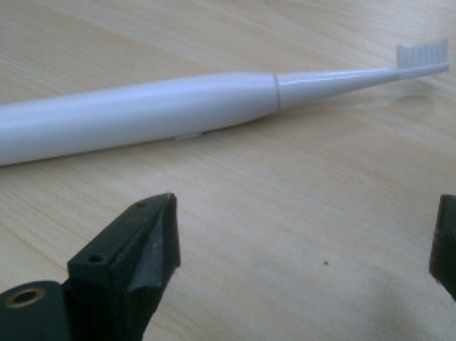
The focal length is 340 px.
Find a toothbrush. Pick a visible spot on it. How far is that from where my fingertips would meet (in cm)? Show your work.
Where the fingertips would meet: pixel (300, 208), depth ≈ 11.2 cm
Toothbrush: pixel (76, 123), depth ≈ 14.4 cm
Forward = object depth - fingertip depth = 14.4 - 11.2 = 3.2 cm
Right of the fingertips ≈ -9.2 cm
Down from the fingertips ≈ -3.4 cm
Total distance = √(forward² + right² + down²) = √(3.2² + (-9.2)² + (-3.4)²) = 10.3 cm
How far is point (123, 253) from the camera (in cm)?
6.6
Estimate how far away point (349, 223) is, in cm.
13.9
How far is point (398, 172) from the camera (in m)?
0.15
